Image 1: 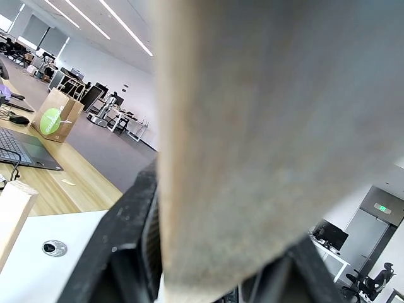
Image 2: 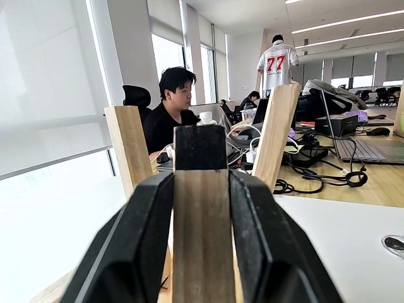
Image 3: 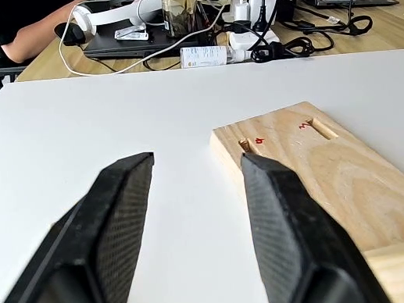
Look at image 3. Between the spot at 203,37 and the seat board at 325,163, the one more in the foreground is the seat board at 325,163.
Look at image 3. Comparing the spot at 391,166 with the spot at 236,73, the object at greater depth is the spot at 236,73.
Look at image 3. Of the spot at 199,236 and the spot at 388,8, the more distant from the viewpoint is the spot at 388,8.
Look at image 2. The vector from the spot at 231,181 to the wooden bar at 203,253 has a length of 3.6 centimeters.
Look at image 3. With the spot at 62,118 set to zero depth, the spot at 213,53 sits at 7.4 centimeters.
